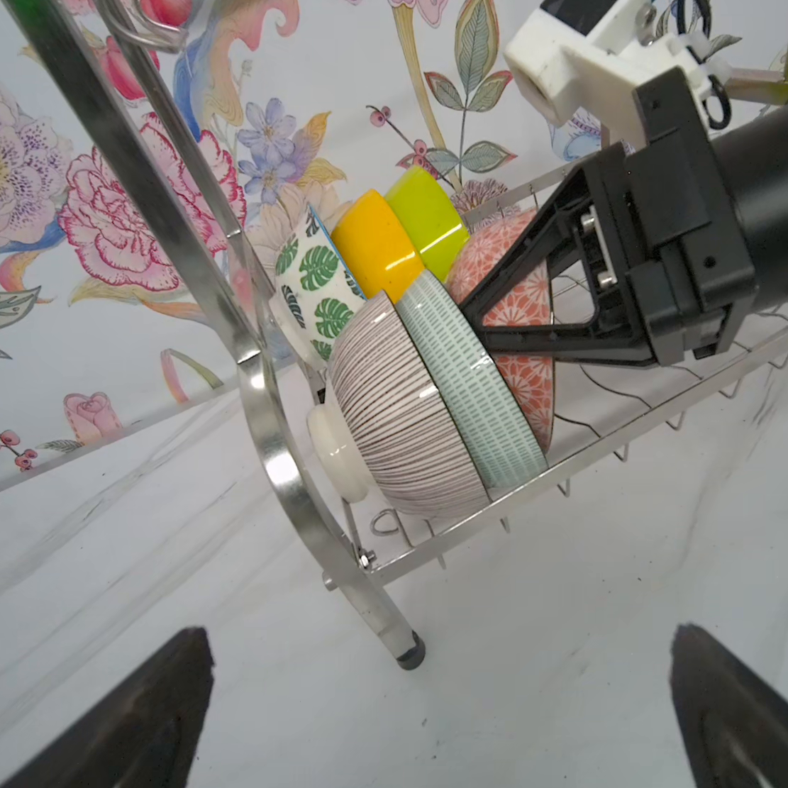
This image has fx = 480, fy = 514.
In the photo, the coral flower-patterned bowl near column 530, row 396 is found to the right of the gripper.
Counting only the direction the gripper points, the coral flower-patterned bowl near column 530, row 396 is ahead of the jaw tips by 12 cm.
